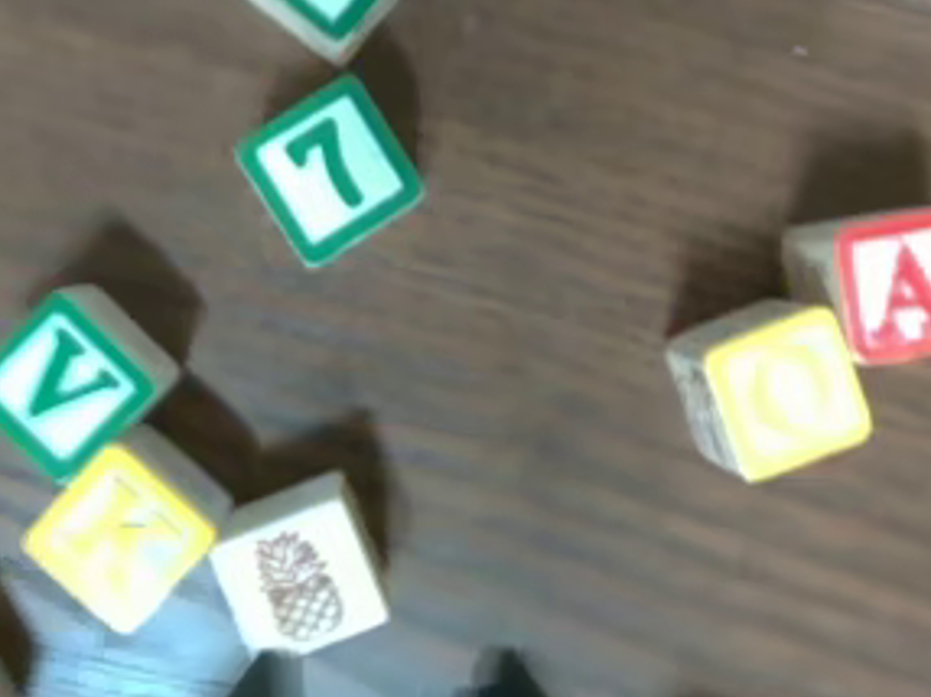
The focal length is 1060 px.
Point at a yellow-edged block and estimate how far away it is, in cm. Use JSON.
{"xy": [128, 526], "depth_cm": 22.3}
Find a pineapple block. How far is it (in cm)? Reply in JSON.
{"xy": [294, 561], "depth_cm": 22.4}
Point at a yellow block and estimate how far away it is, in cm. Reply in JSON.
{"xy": [779, 369], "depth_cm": 22.4}
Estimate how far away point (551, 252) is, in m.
0.252
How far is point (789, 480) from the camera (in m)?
0.257
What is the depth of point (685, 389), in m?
0.248
